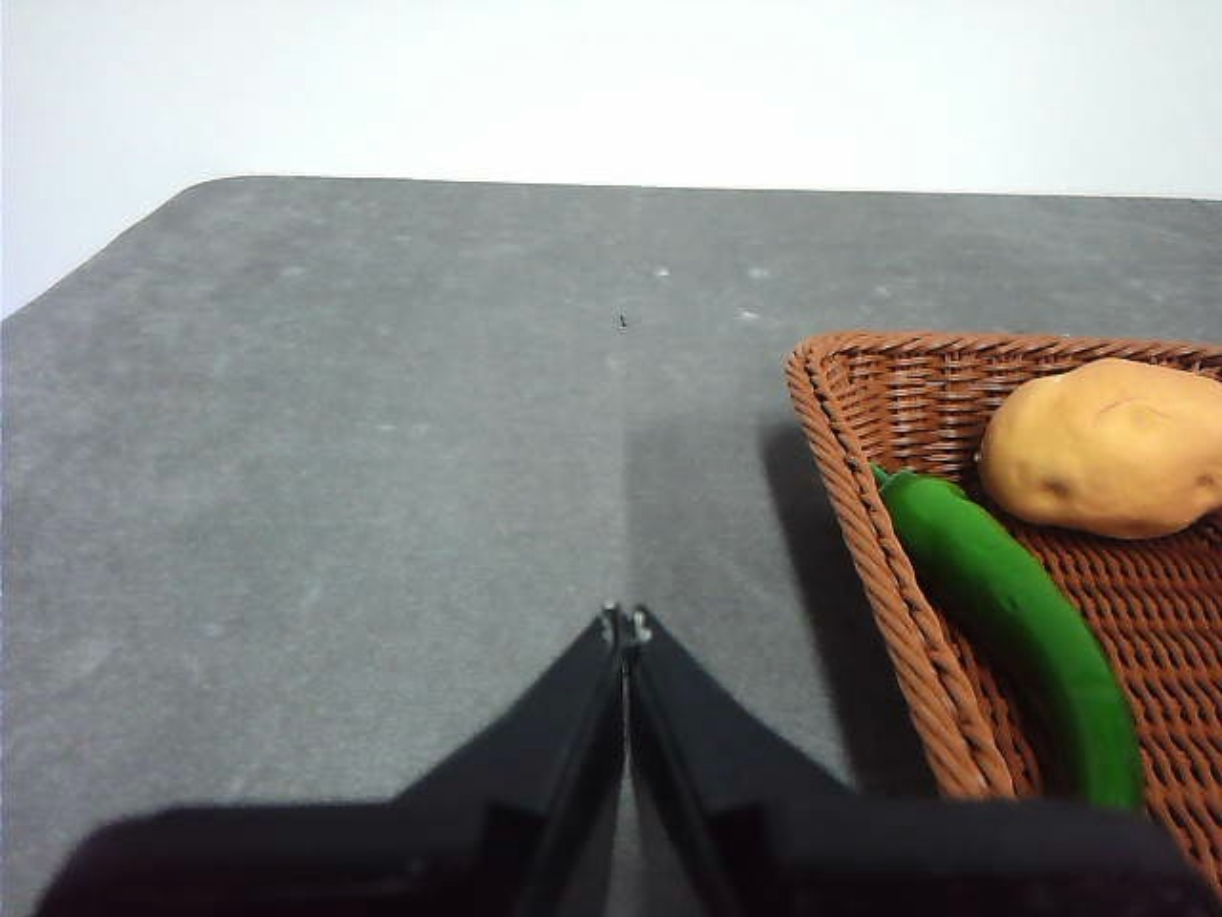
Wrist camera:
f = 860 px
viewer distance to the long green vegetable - 259 millimetres
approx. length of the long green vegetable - 125 millimetres
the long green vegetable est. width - 31 millimetres
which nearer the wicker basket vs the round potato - the wicker basket
